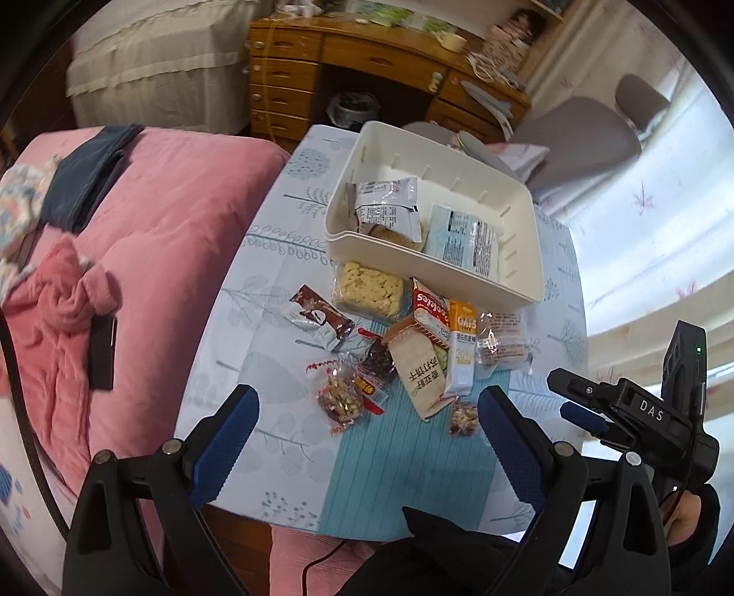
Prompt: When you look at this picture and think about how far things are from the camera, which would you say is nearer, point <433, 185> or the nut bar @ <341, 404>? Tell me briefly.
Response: Closer: the nut bar @ <341, 404>

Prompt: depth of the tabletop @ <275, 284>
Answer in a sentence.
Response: I'd say 13.8 inches.

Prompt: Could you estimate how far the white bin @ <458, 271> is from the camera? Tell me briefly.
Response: Depth: 12.5 inches.

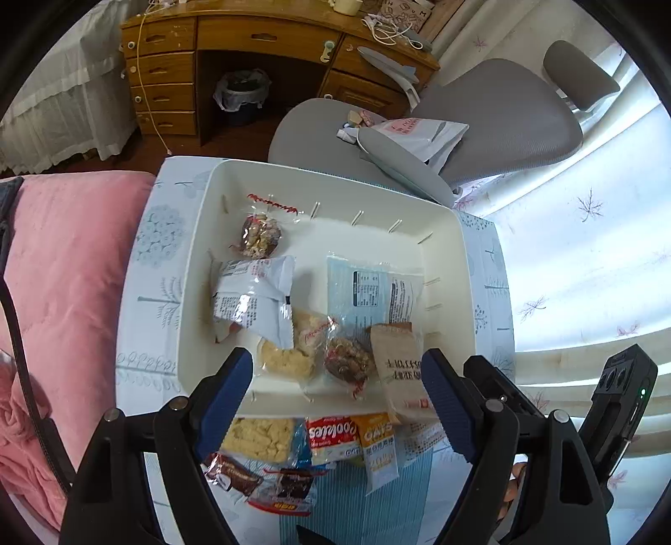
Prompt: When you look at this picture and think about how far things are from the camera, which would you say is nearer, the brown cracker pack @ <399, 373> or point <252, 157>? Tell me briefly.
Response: Closer: the brown cracker pack @ <399, 373>

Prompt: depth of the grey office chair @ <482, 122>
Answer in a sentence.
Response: I'd say 17.8 inches.

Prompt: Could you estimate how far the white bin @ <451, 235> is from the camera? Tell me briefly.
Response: Depth: 12.8 inches.

